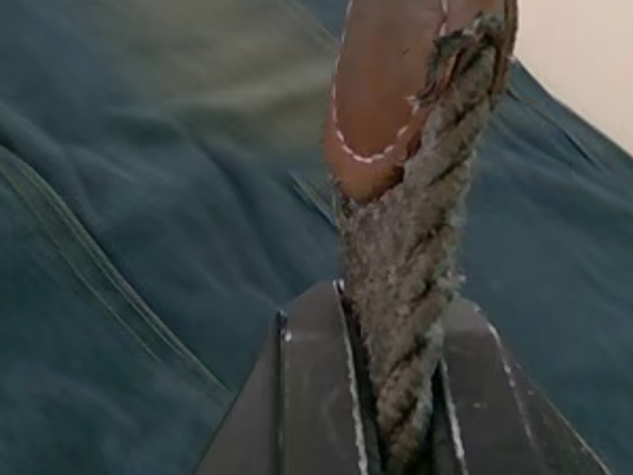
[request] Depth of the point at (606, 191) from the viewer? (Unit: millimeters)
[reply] Around 365 millimeters.
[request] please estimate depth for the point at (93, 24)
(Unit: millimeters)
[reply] It's about 362 millimeters away.
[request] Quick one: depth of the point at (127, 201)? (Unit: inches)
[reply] 11 inches from the camera.
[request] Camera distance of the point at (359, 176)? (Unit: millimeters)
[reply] I'd estimate 78 millimeters.
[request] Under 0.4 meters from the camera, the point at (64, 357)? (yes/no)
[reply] Yes
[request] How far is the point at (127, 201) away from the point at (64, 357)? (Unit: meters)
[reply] About 0.06 meters, straight-line.
